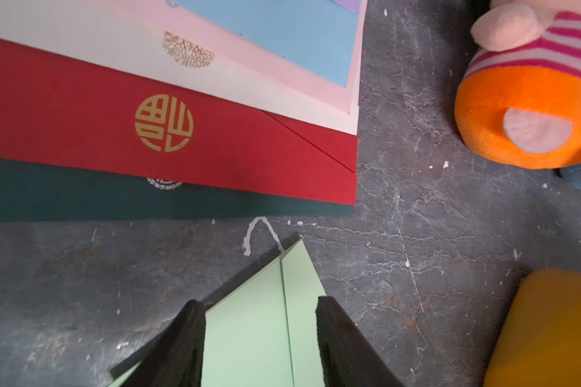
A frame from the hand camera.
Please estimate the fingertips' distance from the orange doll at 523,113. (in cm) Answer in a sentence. Measured from the fingertips, the orange doll at 523,113 is 17.8 cm away.
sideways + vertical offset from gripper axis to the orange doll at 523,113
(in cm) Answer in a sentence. To line the gripper up with the orange doll at 523,113 in its own frame, it should move 15.0 cm to the right and 5.6 cm up.
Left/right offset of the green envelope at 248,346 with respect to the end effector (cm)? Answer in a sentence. The left-right offset of the green envelope at 248,346 with respect to the end effector is 0.6 cm to the left.
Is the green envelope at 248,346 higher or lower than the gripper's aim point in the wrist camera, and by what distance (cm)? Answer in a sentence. In the gripper frame, the vertical correction needed to align with the green envelope at 248,346 is 4.6 cm down.
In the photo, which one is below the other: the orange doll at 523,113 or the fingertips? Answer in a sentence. In the photo, the fingertips are below the orange doll at 523,113.
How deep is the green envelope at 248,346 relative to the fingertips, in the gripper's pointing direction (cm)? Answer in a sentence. The green envelope at 248,346 lies ahead of the gripper tips, along the gripper axis, by 1.6 cm.
